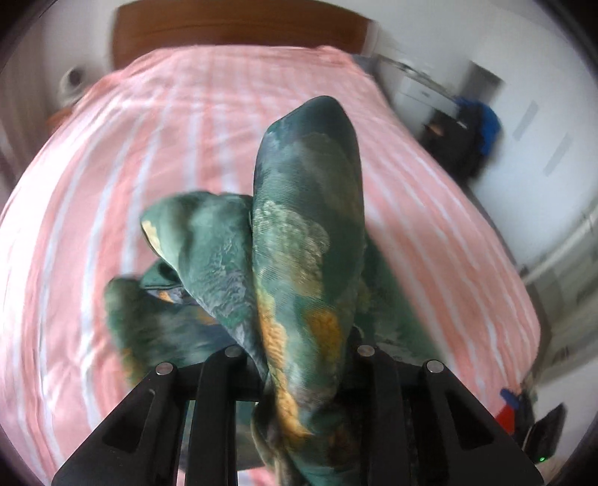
- What distance separates the spot at (399, 67) from the camera? Give it in centimeters. Answer in JSON.
- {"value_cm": 117.2}
- Compare the spot at (406, 111) with the spot at (108, 222): which one is closer to the camera? Answer in JSON.
- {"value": "spot at (108, 222)"}
- Distance from the spot at (155, 187) to the spot at (134, 255)? Give it in centimeters. Answer in JSON.
- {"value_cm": 15.4}
- Between the spot at (109, 230) and the spot at (155, 187), how much farther out is the latter? Give it in centimeters. Answer in JSON.
- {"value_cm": 7.9}
